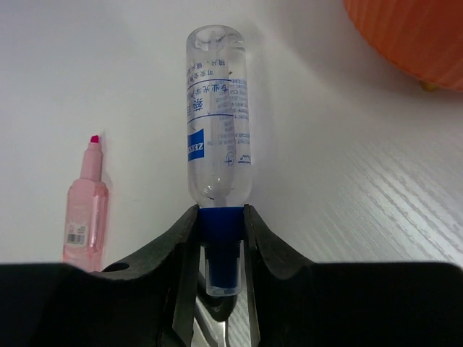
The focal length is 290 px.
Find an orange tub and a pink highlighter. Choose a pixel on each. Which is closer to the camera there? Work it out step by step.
Orange tub: at (417, 34), depth ≈ 10.6 cm
Pink highlighter: at (87, 194), depth ≈ 18.7 cm
Compare the depths: 10.6 < 18.7
Closer to the camera: orange tub
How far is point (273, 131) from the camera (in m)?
0.169
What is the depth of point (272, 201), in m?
0.164
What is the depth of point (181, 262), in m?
0.088
